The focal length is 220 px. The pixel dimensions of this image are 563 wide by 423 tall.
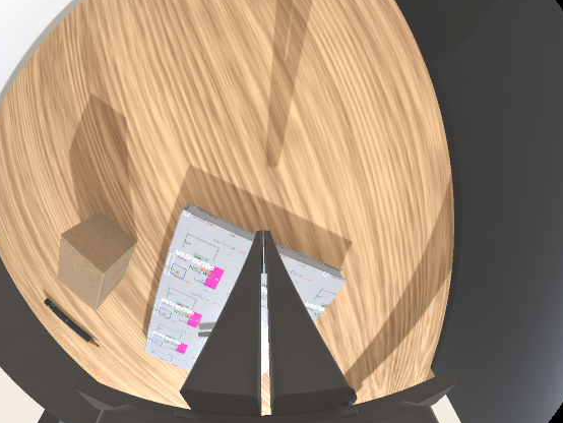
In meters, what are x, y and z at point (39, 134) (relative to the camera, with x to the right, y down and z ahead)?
(-0.276, -0.087, 0.129)

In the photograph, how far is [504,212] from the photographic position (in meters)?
0.28

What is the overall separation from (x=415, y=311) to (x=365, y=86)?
0.28 meters

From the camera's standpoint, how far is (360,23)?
13.3 cm

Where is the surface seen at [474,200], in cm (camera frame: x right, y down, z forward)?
(43.9, -2.1, 36.8)

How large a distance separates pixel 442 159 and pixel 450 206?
0.06 meters

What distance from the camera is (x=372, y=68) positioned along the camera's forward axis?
0.15 m

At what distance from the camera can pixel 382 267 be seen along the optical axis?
8.21 inches

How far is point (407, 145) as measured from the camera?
17.0cm

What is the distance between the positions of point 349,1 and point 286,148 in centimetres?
15.2

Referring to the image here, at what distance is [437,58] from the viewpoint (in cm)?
29.5

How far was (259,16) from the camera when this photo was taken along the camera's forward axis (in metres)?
0.13

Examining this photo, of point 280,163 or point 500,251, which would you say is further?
point 500,251

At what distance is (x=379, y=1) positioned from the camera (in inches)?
4.87

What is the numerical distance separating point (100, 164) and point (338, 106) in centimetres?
21.7

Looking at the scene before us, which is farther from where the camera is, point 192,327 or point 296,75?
point 192,327

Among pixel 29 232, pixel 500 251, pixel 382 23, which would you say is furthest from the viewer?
pixel 500 251
